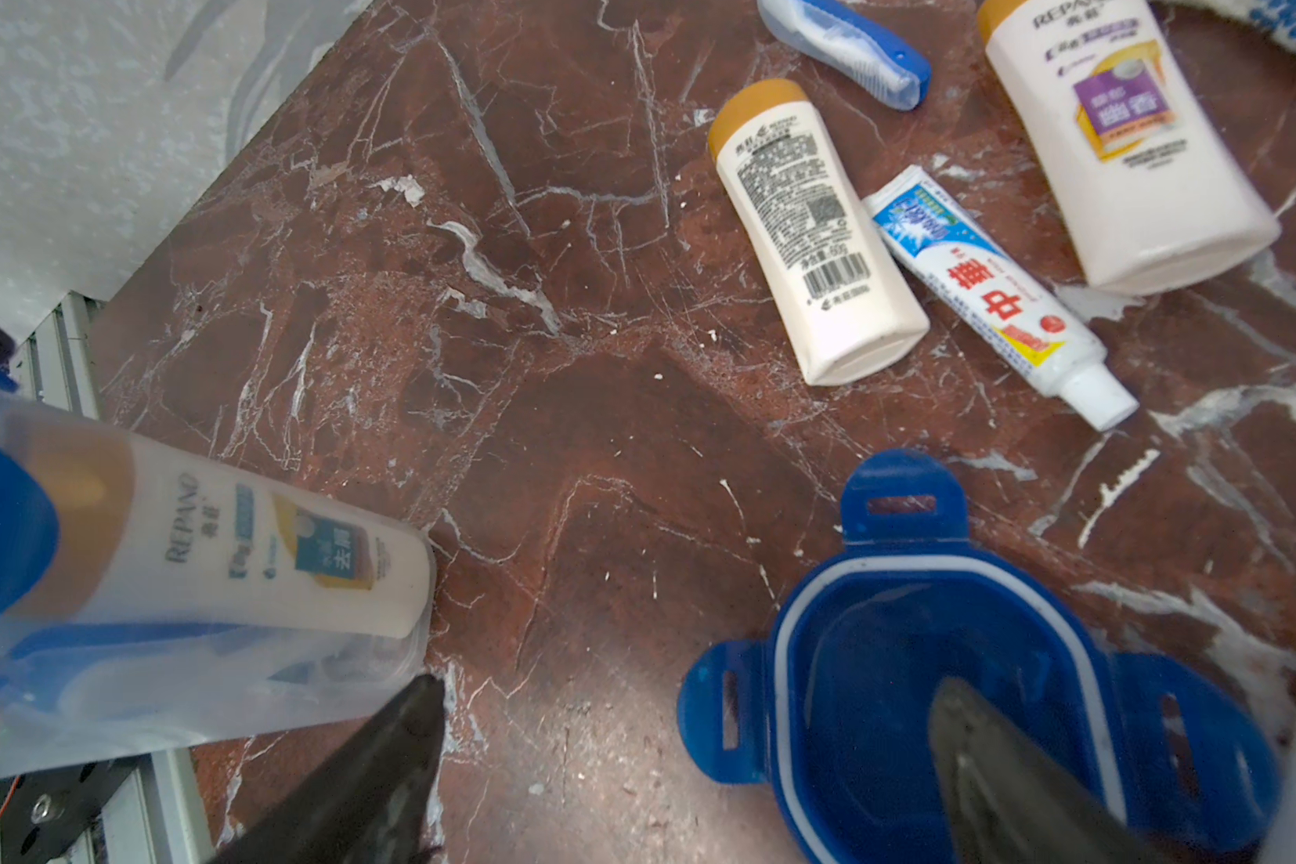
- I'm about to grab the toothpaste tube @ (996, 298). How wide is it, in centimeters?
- 2.1 centimeters
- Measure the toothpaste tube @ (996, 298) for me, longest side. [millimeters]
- 104 millimeters
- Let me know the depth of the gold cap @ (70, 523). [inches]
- 4.4 inches
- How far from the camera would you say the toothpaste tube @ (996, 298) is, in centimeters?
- 15.4 centimeters
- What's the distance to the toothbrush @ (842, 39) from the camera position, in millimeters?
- 216 millimeters
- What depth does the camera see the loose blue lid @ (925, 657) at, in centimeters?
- 14.1 centimeters
